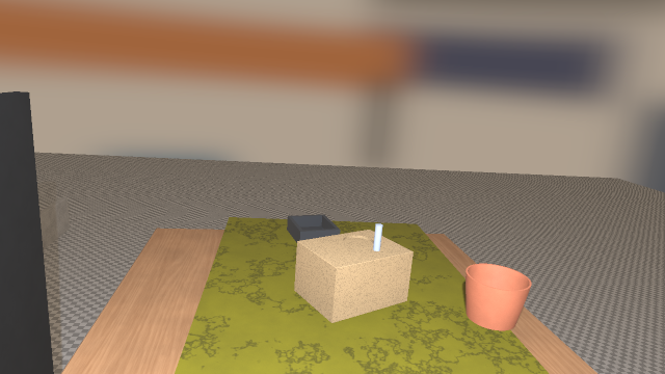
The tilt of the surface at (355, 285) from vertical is 0°.
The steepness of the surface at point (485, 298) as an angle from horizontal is 82°.
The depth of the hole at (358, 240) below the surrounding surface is 0.004 m.
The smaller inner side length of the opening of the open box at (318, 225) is 0.062 m.
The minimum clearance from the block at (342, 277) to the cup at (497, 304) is 0.070 m.
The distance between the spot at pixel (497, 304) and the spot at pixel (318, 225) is 0.404 m.
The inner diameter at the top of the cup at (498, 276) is 0.076 m.
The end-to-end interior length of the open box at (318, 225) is 0.075 m.
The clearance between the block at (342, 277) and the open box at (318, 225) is 0.124 m.
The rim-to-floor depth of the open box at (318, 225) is 0.022 m.
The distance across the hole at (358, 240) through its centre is 0.043 m.
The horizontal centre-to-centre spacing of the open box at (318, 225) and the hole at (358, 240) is 0.209 m.
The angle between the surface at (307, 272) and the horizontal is 90°.
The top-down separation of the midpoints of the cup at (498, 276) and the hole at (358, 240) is 0.187 m.
